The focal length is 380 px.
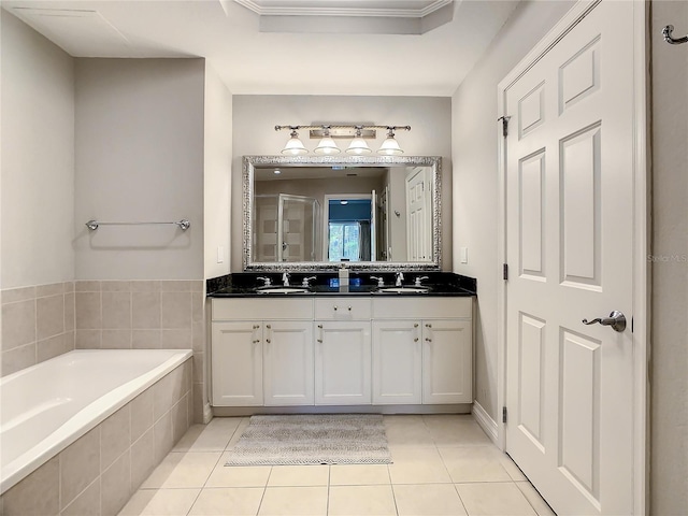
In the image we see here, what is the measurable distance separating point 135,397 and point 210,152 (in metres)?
1.56

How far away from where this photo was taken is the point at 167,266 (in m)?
2.43

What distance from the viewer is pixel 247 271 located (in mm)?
3010

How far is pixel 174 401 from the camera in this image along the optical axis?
2.20 m

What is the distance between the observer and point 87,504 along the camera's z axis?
1.42m

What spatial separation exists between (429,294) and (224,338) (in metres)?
1.41

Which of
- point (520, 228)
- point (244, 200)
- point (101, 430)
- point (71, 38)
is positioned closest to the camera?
point (101, 430)

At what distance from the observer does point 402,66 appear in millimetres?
2555

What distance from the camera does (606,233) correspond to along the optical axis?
1.26 m

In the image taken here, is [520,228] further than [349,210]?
No

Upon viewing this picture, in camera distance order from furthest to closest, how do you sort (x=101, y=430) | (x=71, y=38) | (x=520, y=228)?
1. (x=71, y=38)
2. (x=520, y=228)
3. (x=101, y=430)

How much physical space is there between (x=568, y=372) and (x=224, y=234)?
2.32m

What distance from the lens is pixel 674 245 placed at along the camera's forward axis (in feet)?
3.37

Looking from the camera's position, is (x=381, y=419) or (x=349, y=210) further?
(x=349, y=210)

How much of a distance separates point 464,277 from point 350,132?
1.45 meters

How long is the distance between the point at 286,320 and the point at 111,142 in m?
1.62

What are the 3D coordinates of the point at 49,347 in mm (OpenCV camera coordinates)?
(-1733, 529, 2219)

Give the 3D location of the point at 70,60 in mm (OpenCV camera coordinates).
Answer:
(-1749, -1261, 2406)

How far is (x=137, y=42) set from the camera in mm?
2264

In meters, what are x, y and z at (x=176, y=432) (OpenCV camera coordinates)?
(-0.99, 1.03, 2.23)

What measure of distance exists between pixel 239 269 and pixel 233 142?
1.02 m

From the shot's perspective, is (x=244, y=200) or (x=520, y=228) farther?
(x=244, y=200)

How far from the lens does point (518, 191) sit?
190 centimetres
